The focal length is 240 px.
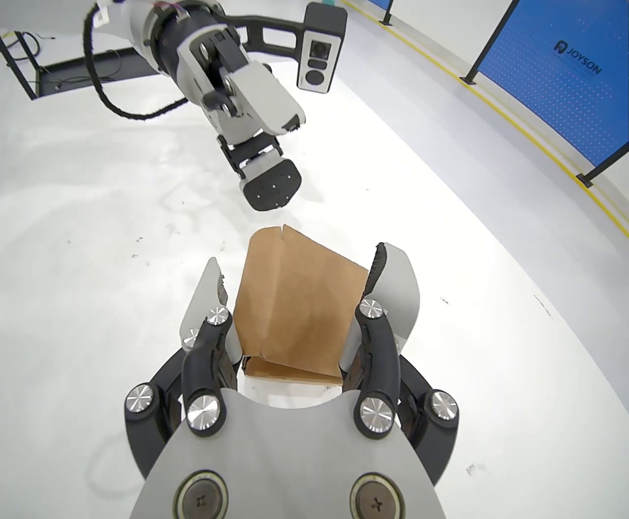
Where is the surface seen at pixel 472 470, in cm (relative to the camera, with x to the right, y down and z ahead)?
(15.0, 19.0, 19.5)

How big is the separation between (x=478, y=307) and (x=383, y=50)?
2775 mm

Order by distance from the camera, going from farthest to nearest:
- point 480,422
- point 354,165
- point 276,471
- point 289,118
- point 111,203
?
point 354,165, point 111,203, point 480,422, point 289,118, point 276,471

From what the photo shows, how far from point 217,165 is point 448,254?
331 millimetres

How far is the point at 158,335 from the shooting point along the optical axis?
0.713 ft

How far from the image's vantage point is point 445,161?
4.801ft

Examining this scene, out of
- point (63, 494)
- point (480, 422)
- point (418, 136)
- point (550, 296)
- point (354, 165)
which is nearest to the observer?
point (63, 494)

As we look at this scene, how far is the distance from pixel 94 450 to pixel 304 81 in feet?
1.17

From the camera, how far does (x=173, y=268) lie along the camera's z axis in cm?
25.0

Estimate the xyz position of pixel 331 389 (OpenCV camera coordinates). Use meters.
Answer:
(0.026, 0.121, 0.214)

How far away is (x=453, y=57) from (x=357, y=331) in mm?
3042

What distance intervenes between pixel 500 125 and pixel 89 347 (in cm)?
261.2

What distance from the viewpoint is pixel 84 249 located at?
0.25 metres

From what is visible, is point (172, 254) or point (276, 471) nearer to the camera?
point (276, 471)

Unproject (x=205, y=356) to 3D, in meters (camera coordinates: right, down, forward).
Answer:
(-0.030, 0.031, 0.073)

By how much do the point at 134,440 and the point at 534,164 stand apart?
95.27 inches

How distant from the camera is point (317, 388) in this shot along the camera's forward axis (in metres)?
0.21

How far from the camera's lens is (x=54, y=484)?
6.10 inches

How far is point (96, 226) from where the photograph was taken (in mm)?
262

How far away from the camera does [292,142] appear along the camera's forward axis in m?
0.38

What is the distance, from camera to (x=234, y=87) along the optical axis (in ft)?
0.43

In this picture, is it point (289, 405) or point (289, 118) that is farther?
point (289, 405)

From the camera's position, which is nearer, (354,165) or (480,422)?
(480,422)
